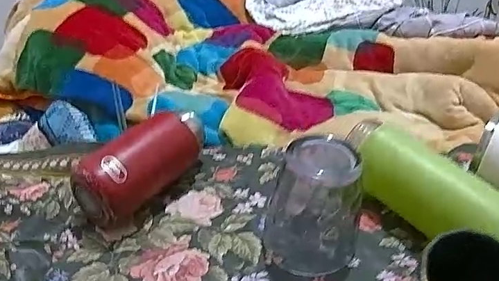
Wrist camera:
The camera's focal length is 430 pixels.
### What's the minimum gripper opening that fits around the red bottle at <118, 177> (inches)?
Approx. 2.3 inches.

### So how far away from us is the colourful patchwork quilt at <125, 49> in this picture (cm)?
Approx. 70.5 centimetres.

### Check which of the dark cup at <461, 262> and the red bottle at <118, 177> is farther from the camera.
The red bottle.

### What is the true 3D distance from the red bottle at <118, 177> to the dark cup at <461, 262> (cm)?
Approx. 24.9 centimetres.

